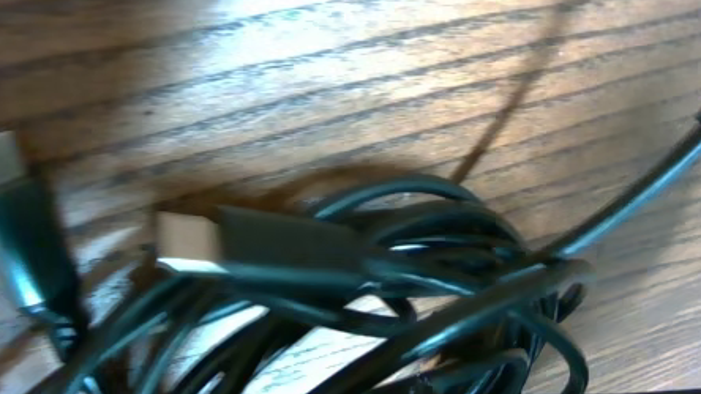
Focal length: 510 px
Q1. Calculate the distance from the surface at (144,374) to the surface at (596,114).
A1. About 12.4 centimeters

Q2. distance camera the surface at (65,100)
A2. About 8.7 centimeters

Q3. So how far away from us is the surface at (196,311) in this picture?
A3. About 10.3 centimeters

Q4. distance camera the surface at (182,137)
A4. About 9.6 centimeters

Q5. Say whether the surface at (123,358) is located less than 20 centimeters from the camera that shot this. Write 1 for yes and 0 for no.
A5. 1

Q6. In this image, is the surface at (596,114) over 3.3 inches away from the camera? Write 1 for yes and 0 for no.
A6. 1

